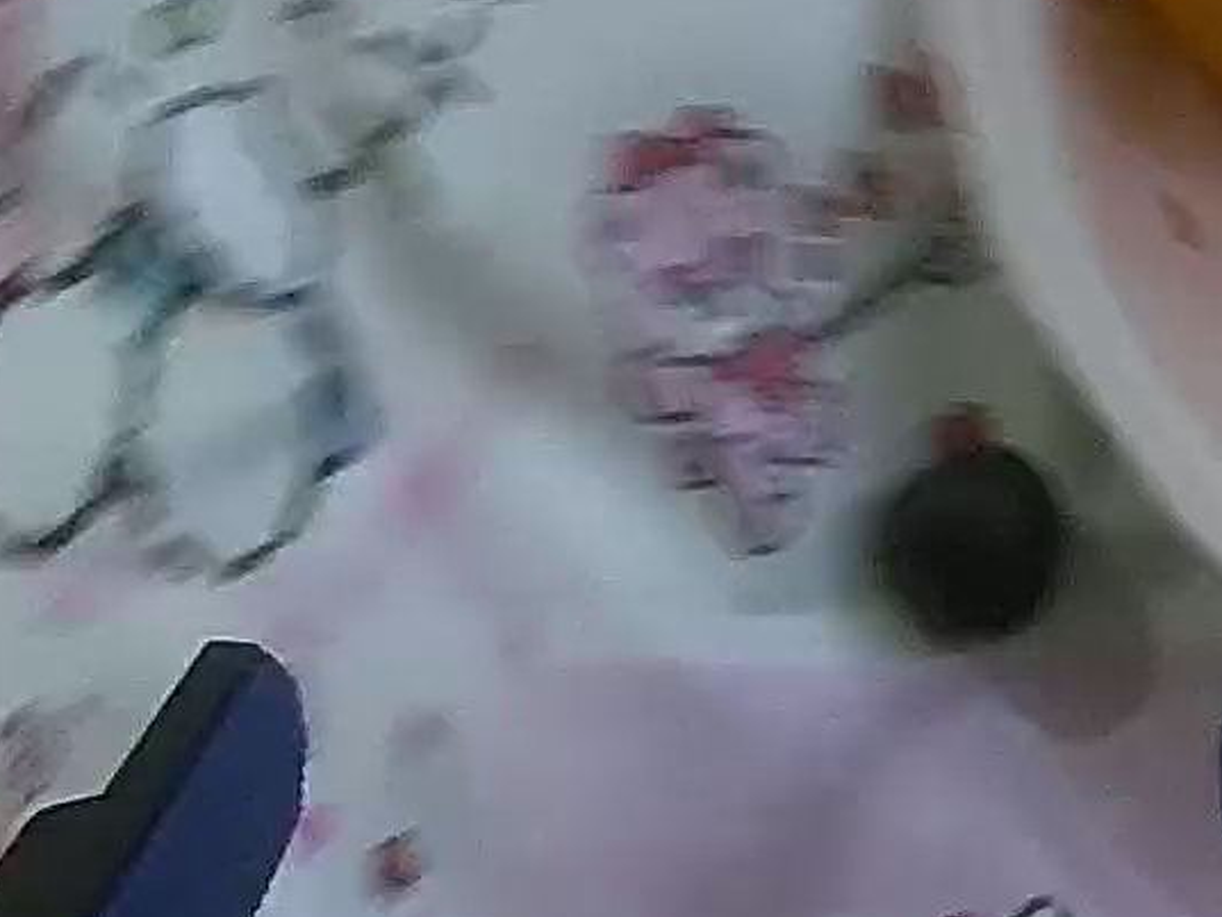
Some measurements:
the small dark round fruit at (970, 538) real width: 23 mm
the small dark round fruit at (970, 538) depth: 161 mm
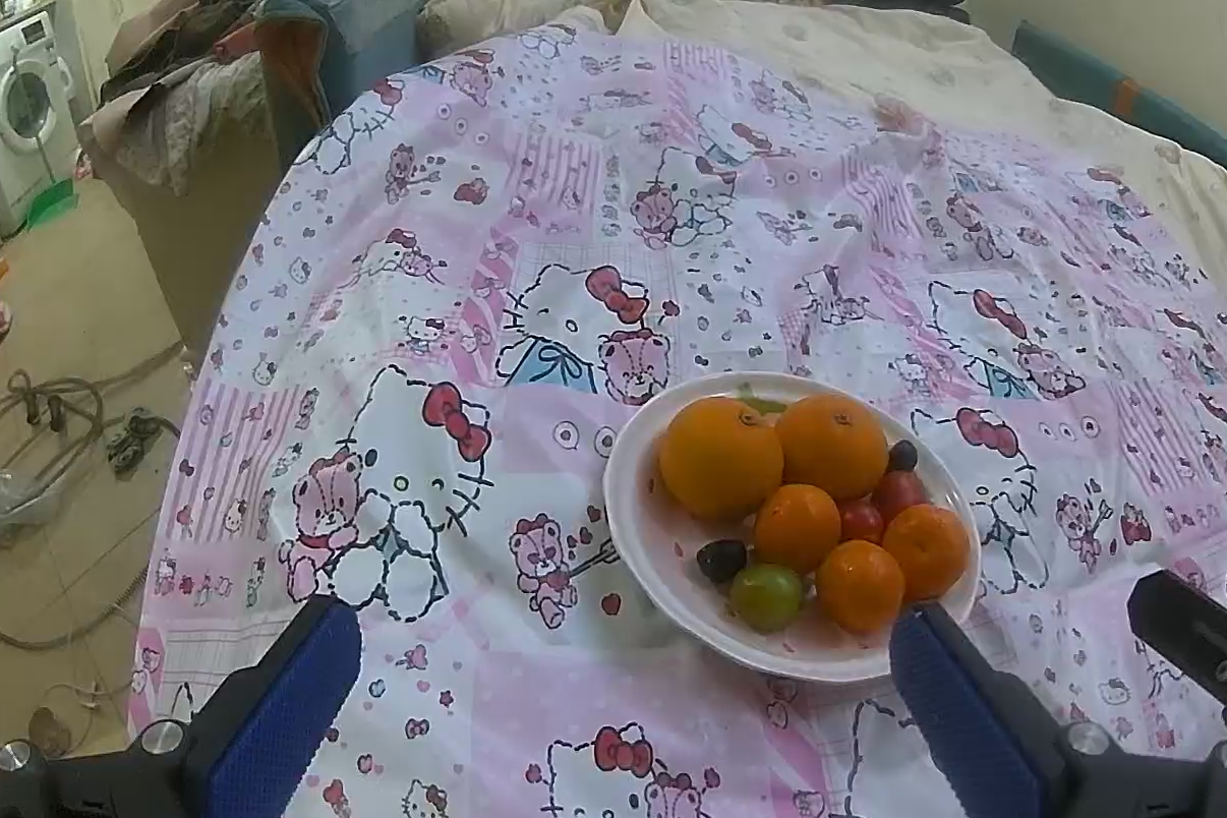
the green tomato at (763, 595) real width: 31 mm
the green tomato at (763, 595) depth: 264 mm
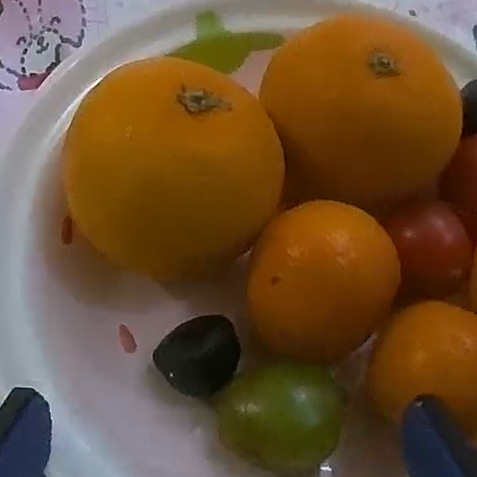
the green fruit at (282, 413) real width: 32 mm
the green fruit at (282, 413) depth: 133 mm
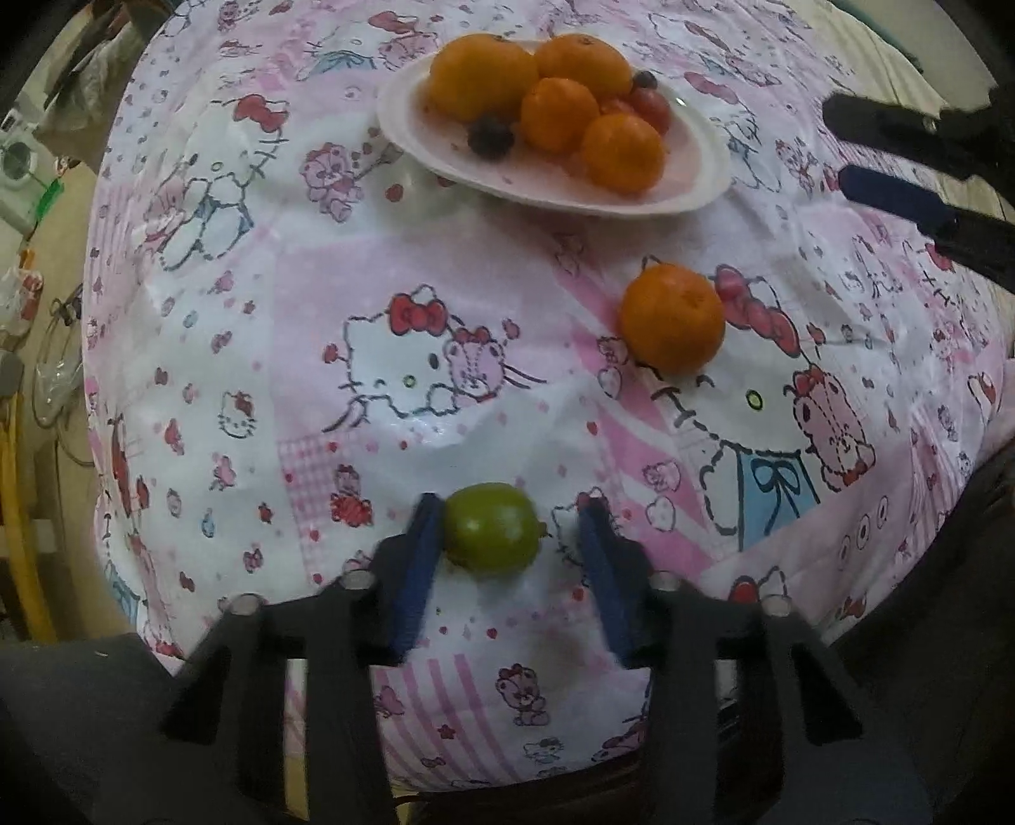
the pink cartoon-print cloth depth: 135 mm
